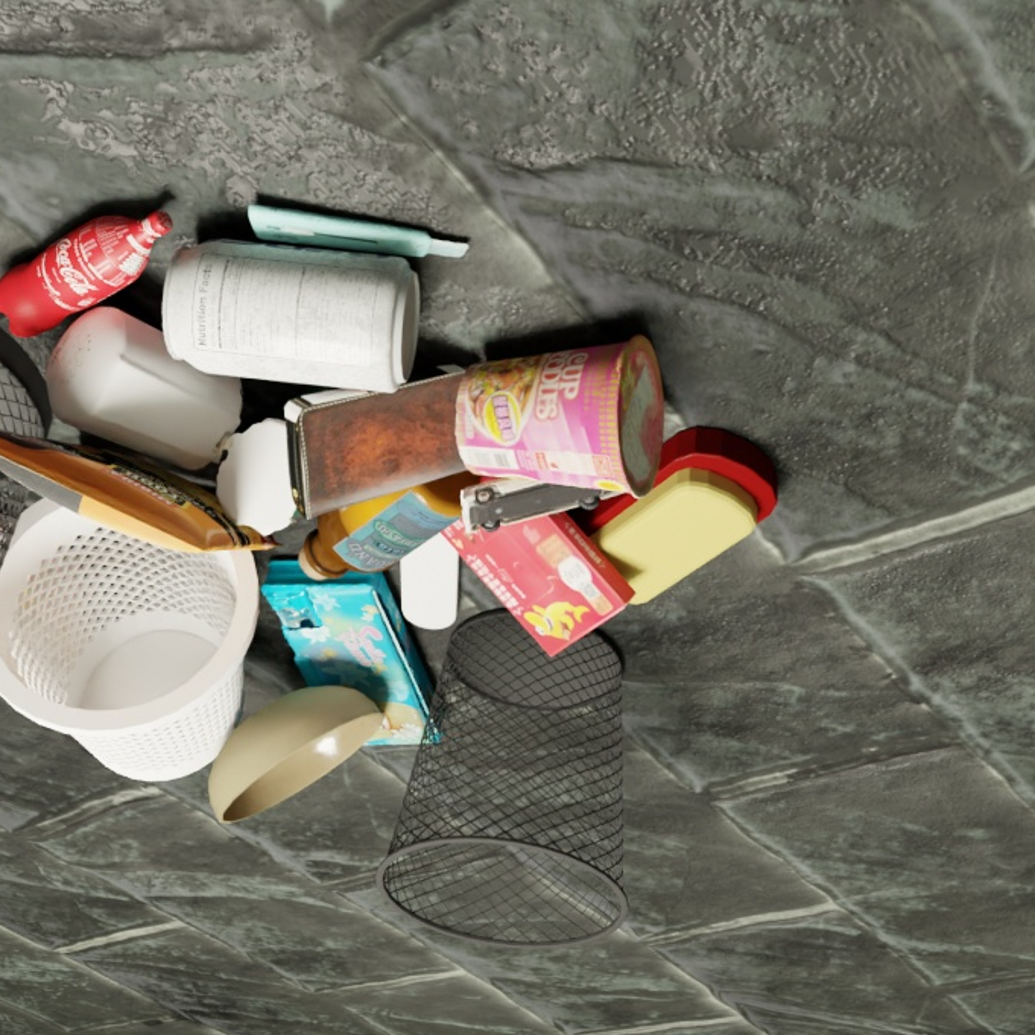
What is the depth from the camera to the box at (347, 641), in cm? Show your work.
Edges: (294, 559), (383, 745)
Actual span across the line of sight ≈ 16.8 cm
Span in the image = √((383 - 294)² + (745 - 559)²) = 206 px
Focal length ≈ 1390 px
Depth = focal length × actual span / span in the image = 1390 × 16.8 / 206 = 113.4 cm
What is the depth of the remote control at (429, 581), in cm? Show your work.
Edges: (434, 536), (439, 630)
Actual span across the line of sight ≈ 7.1 cm
Span in the image = √((439 - 434)² + (630 - 536)²) = 94 px
Depth = focal length × actual span / span in the image = 1390 × 7.1 / 94 = 105.0 cm
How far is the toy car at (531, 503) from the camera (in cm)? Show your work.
Edges: (463, 523), (604, 493)
Actual span across the line of sight ≈ 9.4 cm
Span in the image = √((604 - 463)² + (523 - 493)²) = 144 px
Depth = focal length × actual span / span in the image = 1390 × 9.4 / 144 = 90.7 cm
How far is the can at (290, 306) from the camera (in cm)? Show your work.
Edges: (162, 300), (419, 326)
Actual span across the line of sight ≈ 15.0 cm
Span in the image = √((419 - 162)² + (326 - 300)²) = 258 px
Depth = focal length × actual span / span in the image = 1390 × 15.0 / 258 = 80.8 cm
